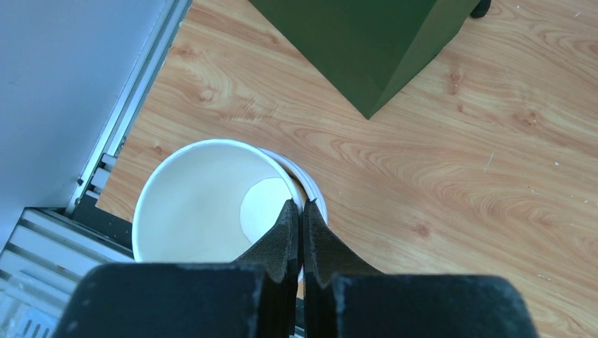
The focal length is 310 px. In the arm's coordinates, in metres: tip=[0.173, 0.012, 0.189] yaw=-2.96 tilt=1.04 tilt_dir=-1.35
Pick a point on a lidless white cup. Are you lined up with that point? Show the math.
Lidless white cup: at (197, 204)
Spot straight below the gripper: (312, 213)
Error right in the image ~ -0.059 m
Error up in the image ~ 0.002 m
Image right, in the arm's axes = (cos(yaw), sin(yaw)) = (cos(-2.96), sin(-2.96)) = (-0.984, -0.181)
Image up, in the arm's axes = (-sin(yaw), cos(yaw)) = (0.181, -0.984)
Move = error right * image right + error up * image up = -0.059 * (-0.984, -0.181) + 0.002 * (0.181, -0.984) = (0.058, 0.009) m
Target = tip + move = (0.173, 0.012) + (0.058, 0.009) = (0.231, 0.021) m
Length of the move = sqrt(0.058**2 + 0.009**2) = 0.059 m
Lined up (within 0.02 m)? 0.059 >= 0.02, so no
